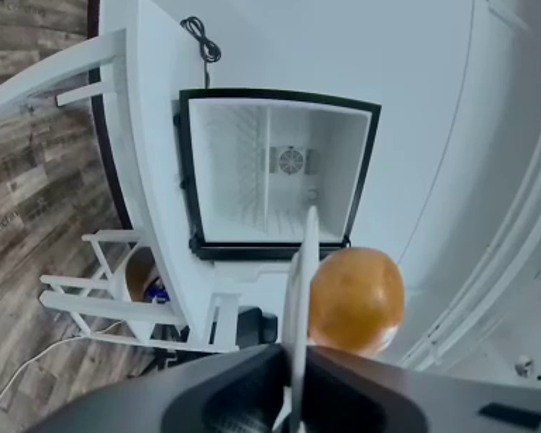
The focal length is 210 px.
camera-to-point (252, 330) distance	1789mm.
camera-to-point (248, 147) distance	692mm.
camera-to-point (278, 131) distance	673mm.
camera-to-point (314, 123) distance	659mm.
